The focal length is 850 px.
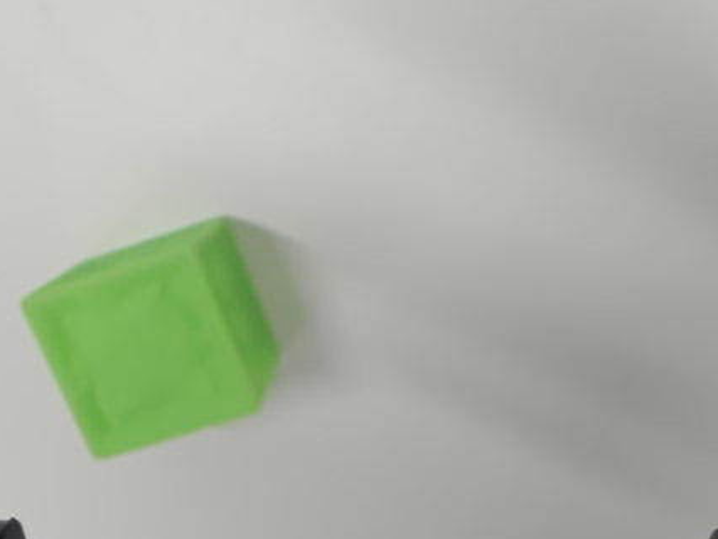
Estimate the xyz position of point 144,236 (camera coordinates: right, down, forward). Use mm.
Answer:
(-74, -11, 300)

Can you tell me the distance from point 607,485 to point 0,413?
0.225 m

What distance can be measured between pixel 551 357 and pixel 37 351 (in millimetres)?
184

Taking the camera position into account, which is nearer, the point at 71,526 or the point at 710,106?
the point at 710,106

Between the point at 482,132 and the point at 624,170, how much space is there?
5.0 cm

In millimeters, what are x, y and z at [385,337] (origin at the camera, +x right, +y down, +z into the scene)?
(9, 24, 303)

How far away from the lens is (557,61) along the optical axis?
0.927 feet

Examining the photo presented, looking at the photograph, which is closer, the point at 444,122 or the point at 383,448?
the point at 444,122

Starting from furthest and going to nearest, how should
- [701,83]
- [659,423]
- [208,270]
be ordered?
[659,423]
[701,83]
[208,270]

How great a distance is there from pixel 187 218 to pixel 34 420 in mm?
95

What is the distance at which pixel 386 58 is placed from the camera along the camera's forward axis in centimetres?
28.4

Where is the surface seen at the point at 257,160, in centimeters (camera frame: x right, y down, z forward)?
(-3.4, -3.7, 29.3)

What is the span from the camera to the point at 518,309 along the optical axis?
11.79 inches

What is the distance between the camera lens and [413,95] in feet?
0.940

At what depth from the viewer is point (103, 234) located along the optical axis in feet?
0.983

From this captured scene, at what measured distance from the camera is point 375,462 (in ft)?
1.027

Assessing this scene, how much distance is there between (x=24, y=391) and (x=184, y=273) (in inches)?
4.09

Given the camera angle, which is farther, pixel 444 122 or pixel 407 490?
pixel 407 490

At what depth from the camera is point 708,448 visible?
12.09 inches

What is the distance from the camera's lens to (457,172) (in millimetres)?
291

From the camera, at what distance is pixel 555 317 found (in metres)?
0.300

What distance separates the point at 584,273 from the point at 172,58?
0.512ft

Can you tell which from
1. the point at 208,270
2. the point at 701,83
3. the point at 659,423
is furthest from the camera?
the point at 659,423
